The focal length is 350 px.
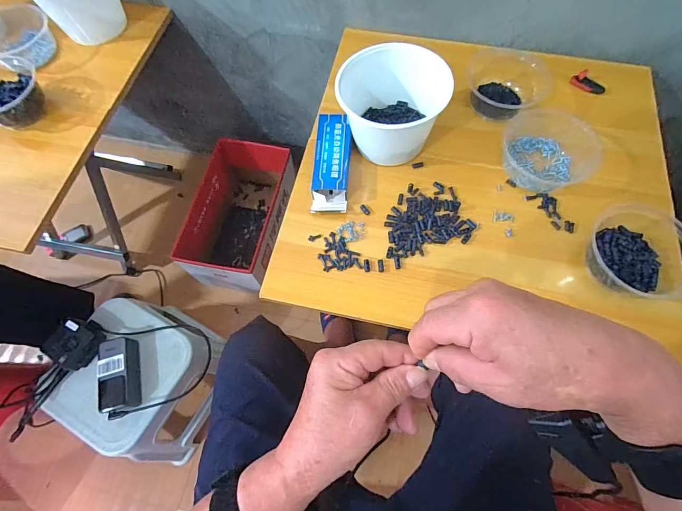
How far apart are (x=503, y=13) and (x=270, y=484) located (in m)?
0.797

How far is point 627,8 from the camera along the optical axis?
0.600 metres

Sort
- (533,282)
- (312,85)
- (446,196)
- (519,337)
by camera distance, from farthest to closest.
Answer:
(312,85) → (446,196) → (533,282) → (519,337)

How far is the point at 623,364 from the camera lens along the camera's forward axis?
183mm

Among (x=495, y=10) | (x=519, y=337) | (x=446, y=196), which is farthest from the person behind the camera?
(x=495, y=10)

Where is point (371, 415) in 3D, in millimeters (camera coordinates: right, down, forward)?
(21, 110, 242)

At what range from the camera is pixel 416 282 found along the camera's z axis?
509mm

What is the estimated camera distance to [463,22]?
0.670 metres

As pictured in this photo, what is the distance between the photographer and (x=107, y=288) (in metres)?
1.086

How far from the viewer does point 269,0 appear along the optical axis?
707mm

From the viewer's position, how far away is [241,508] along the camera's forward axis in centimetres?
23.8

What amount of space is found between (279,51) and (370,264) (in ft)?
1.934

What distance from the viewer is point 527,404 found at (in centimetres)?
20.3

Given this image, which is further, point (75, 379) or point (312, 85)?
point (312, 85)

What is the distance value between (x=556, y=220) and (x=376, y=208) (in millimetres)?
274

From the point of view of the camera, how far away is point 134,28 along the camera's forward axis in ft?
2.554

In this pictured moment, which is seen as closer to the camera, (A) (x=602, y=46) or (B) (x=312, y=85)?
(A) (x=602, y=46)

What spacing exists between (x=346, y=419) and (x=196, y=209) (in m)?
0.836

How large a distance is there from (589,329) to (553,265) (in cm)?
37.0

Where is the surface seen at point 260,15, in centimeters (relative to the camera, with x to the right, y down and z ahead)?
(-16.9, -50.4, 74.2)

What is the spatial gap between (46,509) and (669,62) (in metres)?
1.675

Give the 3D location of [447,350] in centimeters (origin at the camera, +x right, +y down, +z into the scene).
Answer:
(7.3, 6.5, 24.1)

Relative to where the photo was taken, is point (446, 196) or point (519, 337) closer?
point (519, 337)
